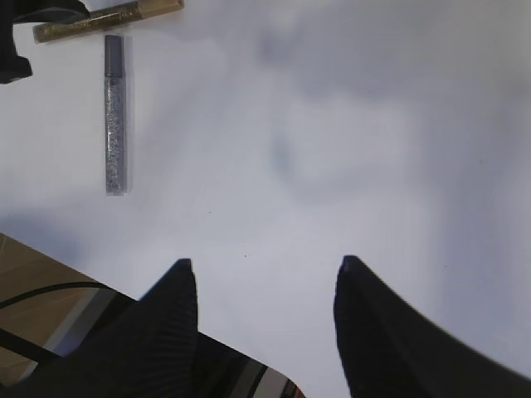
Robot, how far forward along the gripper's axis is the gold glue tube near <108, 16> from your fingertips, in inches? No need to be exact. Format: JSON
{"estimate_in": 10}

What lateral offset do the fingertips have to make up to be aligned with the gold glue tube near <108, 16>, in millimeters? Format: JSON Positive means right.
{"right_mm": -118}

